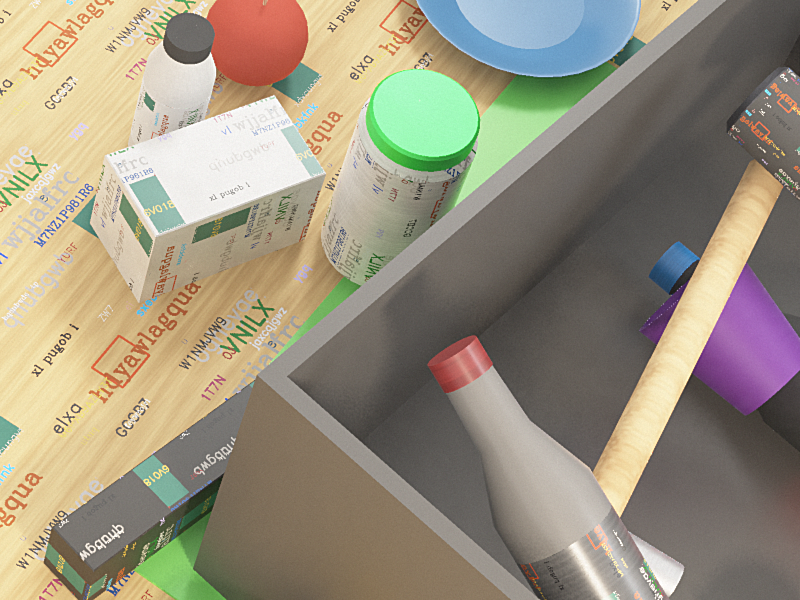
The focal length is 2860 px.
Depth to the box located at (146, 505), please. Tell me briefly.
Estimated at 1.63 meters.

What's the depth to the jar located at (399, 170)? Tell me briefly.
The depth is 1.70 meters.

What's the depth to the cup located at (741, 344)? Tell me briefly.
Estimated at 1.70 meters.

